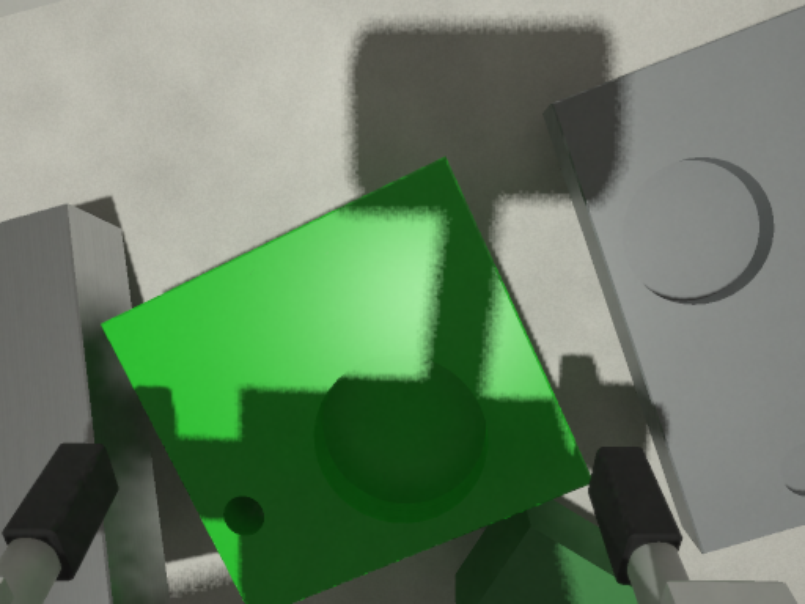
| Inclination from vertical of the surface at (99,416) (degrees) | 1 |
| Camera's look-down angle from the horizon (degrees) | 81 |
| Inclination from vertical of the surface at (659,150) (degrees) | 90 |
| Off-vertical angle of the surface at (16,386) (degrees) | 73 |
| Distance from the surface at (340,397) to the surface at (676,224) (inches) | 4 |
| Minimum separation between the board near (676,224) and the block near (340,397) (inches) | 1 |
